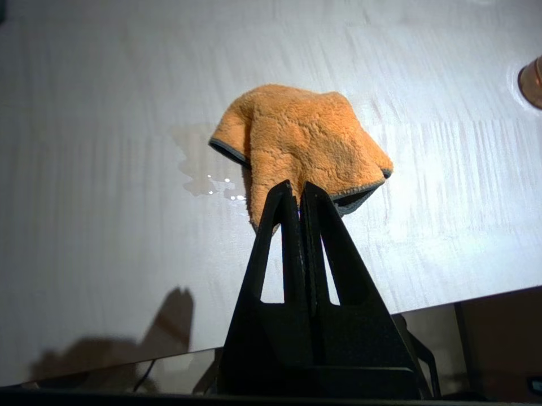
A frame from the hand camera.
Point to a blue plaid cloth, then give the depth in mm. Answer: I'd need a view that shows the blue plaid cloth, and this one doesn't.
How far is the spot at pixel x=531, y=81 from me, looking through this camera, in mm? Answer: About 451 mm.
dist the worktop seen at x=43, y=197 to the spot at pixel x=33, y=95, in mm? Answer: That's roughly 98 mm.
Locate the cloth and estimate the distance from the camera (mm). Answer: x=299, y=144, 311 mm
